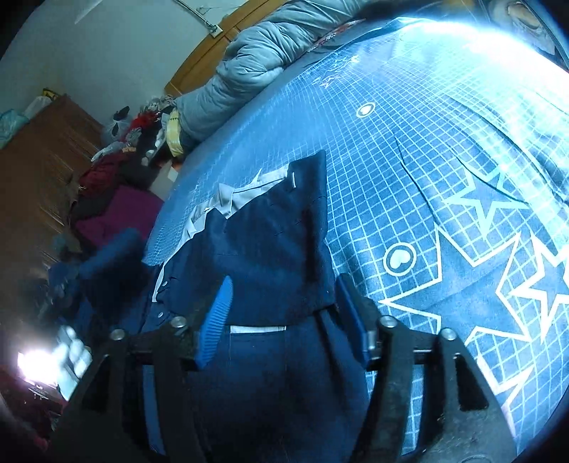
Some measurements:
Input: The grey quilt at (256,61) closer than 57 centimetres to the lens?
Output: no
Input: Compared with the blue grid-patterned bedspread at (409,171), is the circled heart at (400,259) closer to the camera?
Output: yes
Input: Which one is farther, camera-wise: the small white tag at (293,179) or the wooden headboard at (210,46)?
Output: the wooden headboard
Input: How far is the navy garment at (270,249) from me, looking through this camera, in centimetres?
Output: about 24.1 centimetres
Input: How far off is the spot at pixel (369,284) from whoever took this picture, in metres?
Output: about 0.145 metres
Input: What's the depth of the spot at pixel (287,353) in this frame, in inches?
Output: about 6.3 inches
